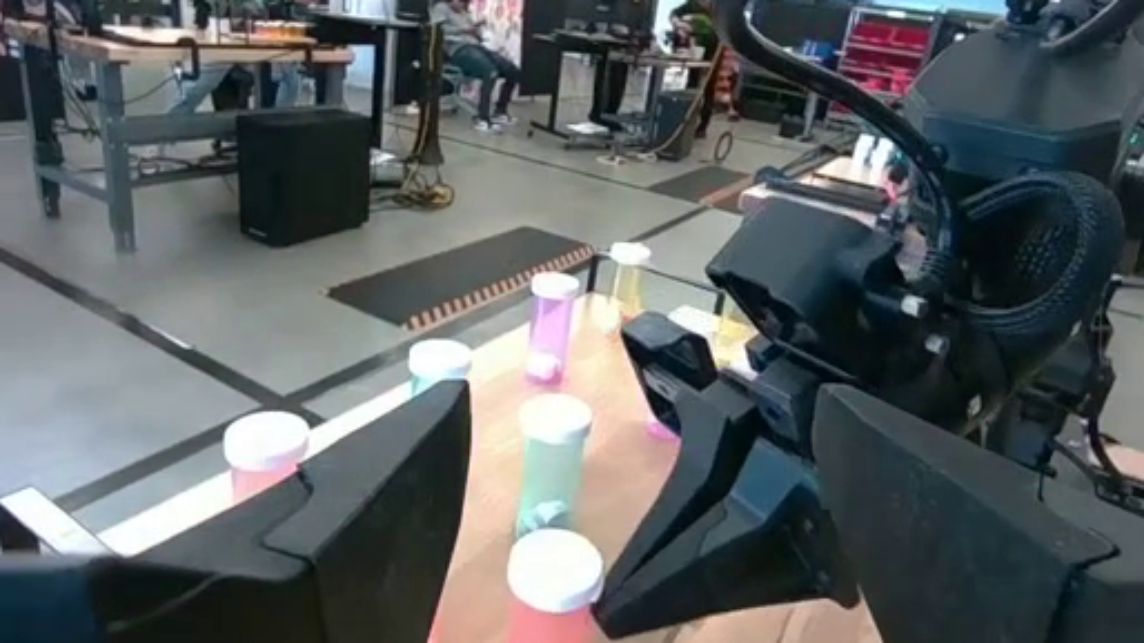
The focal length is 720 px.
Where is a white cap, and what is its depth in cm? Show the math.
Pixel: (555, 557)
Opposite edges: (508, 571), (602, 571)
Size in the image = 602 − 508 = 94 px
Physical size ≈ 2.6 cm
Depth = focal length × physical size / size in the image = 720 × 2.6 / 94 = 19.9 cm
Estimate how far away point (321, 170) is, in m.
3.306
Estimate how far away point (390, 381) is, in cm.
230.4
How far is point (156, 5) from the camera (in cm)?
314.9
